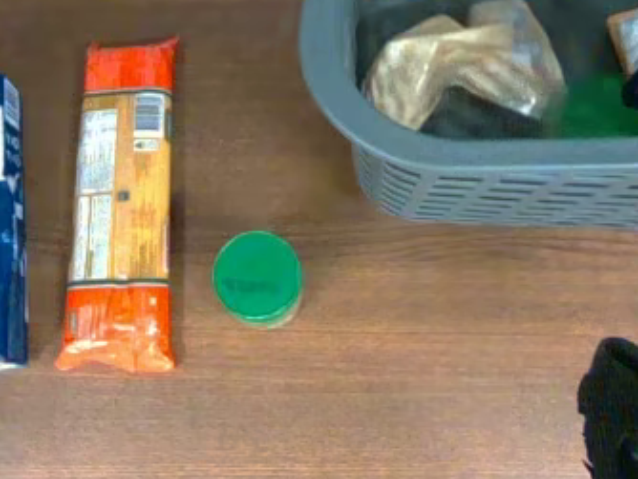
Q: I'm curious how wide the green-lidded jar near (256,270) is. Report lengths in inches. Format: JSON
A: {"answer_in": 2.6}
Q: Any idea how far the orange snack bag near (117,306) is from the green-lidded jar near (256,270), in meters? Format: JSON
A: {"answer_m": 0.133}
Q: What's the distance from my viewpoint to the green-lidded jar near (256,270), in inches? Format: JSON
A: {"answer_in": 18.1}
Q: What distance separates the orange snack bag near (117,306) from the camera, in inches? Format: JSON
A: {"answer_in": 20.2}
